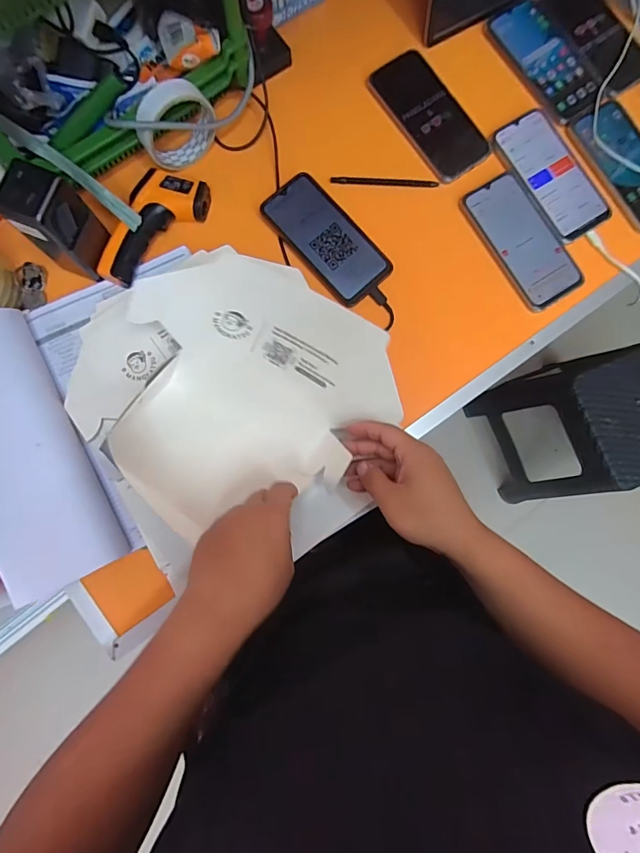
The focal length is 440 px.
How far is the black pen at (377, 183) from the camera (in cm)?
54.6
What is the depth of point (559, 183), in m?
0.549
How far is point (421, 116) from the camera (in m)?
0.549
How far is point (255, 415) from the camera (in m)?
0.383
